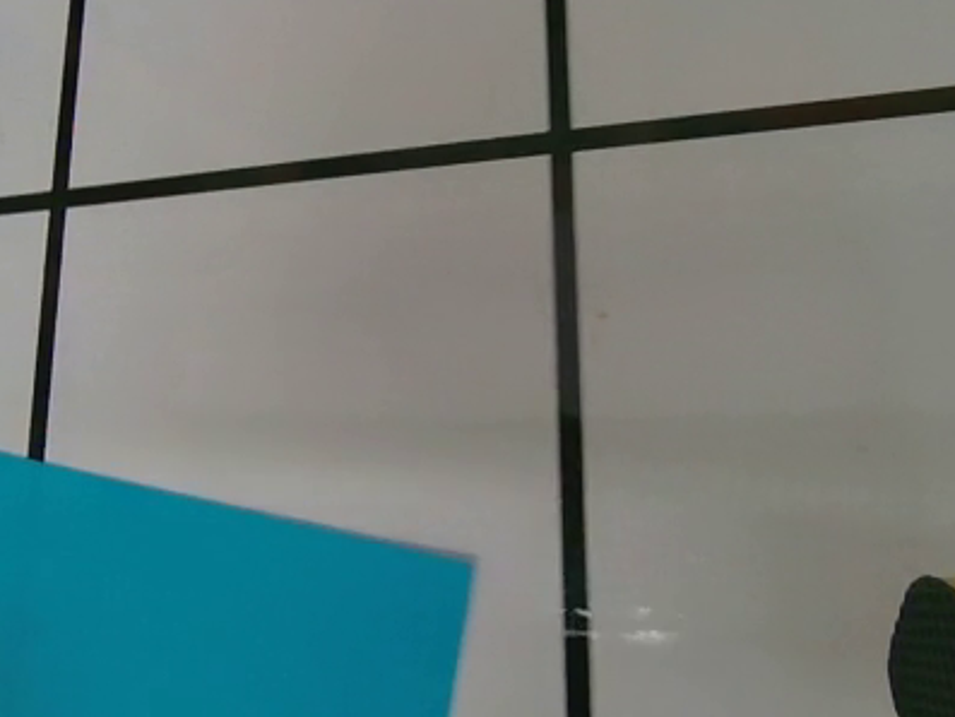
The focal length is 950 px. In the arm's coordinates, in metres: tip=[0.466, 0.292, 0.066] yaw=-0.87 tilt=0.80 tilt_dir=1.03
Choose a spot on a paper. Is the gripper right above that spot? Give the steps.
Paper: pixel (109, 662)
Going straight down, the gripper lands at: (550, 607)
Error right in the picture ≈ -0.077 m
Error up in the picture ≈ -0.009 m
Picture right, in the arm's axes = (cos(yaw), sin(yaw)) = (cos(-0.87), sin(-0.87)) = (0.645, -0.764)
Picture up, in the arm's axes = (-sin(yaw), cos(yaw)) = (0.764, 0.645)
Move = error right · picture right + error up · picture up = -0.077 · (0.645, -0.764) + (-0.009) · (0.764, 0.645) = (-0.057, 0.053) m
New position = tip + move = (0.466, 0.292) + (-0.057, 0.053) = (0.409, 0.345) m
Length of the move = √((-0.057)² + 0.053²) = 0.078 m
Lined up (within 0.02 m)? 0.078 ≥ 0.02, so no
